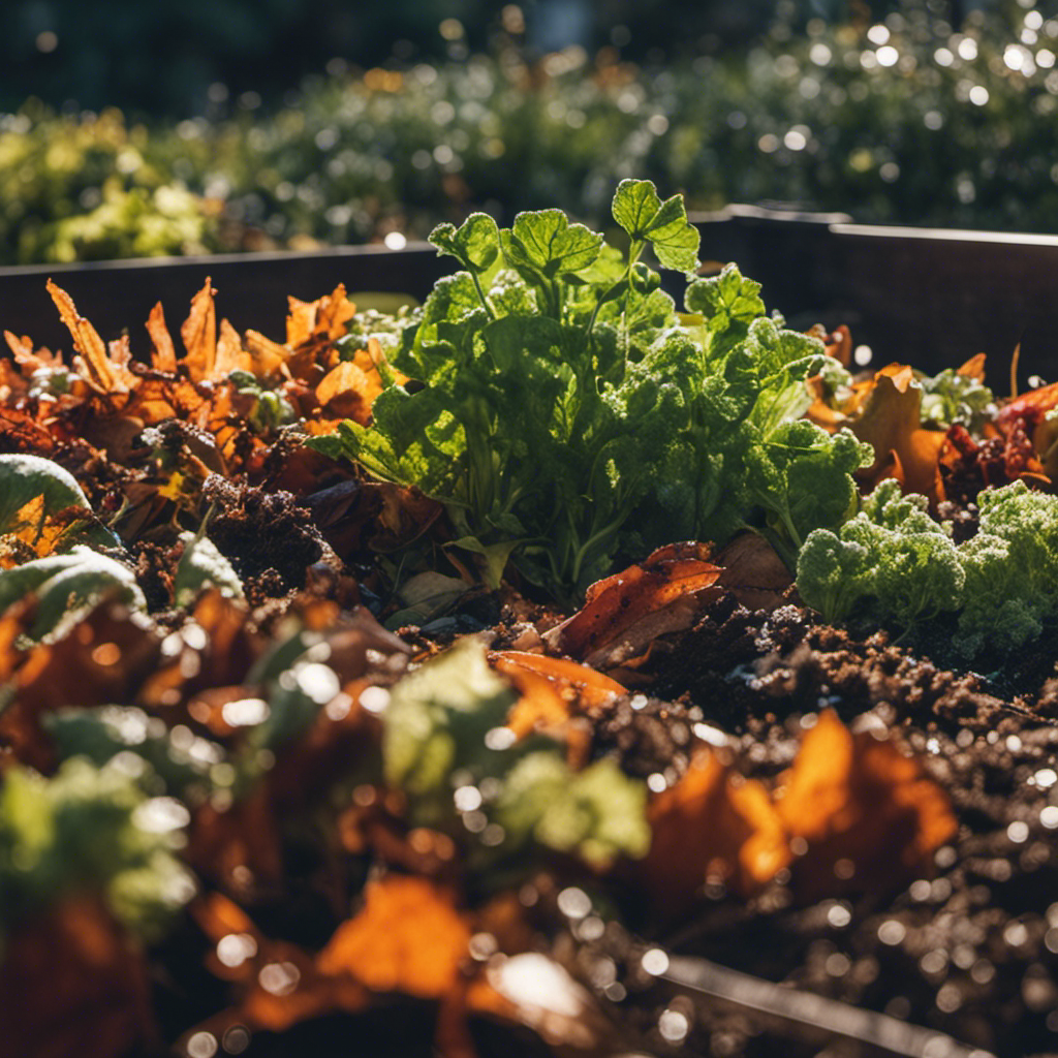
the dried leaf fragment at pixel (861, 809) depth value (inches) = 20.7
Euclidean the green leafy plant at pixel (601, 400)–pixel (650, 392) (inches) = 0.9
distance camera to pixel (636, 449) (inches) = 31.1
